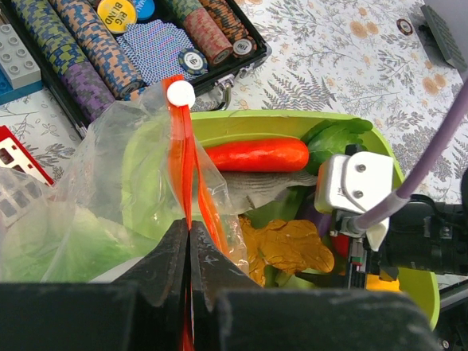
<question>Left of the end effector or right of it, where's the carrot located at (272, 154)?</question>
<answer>right</answer>
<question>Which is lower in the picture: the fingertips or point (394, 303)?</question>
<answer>point (394, 303)</answer>
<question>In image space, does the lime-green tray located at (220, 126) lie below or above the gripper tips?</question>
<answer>above</answer>
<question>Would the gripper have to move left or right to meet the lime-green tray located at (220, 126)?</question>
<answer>right</answer>
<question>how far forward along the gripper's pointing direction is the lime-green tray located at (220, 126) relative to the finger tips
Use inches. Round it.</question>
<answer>around 9 inches</answer>
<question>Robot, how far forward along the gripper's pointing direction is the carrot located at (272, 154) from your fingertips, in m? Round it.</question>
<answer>around 0.21 meters</answer>
